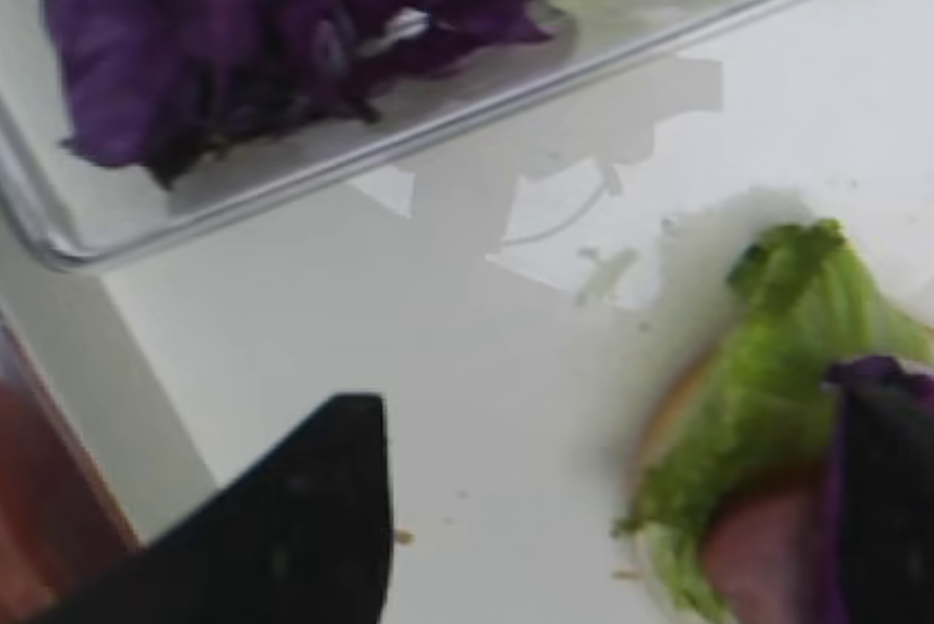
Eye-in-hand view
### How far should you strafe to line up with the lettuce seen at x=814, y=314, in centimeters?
right: 4.1 centimeters

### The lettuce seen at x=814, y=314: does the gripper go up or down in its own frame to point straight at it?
down

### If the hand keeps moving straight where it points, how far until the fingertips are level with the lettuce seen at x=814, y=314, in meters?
0.089 meters

